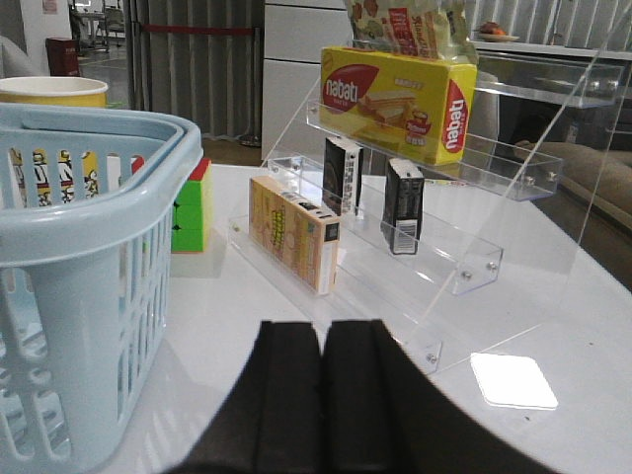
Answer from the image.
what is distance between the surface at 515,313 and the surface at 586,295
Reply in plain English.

I get 10.8cm.

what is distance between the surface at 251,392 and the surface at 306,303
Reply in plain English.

I get 40.9cm.

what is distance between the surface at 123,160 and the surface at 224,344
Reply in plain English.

I get 17.7cm.

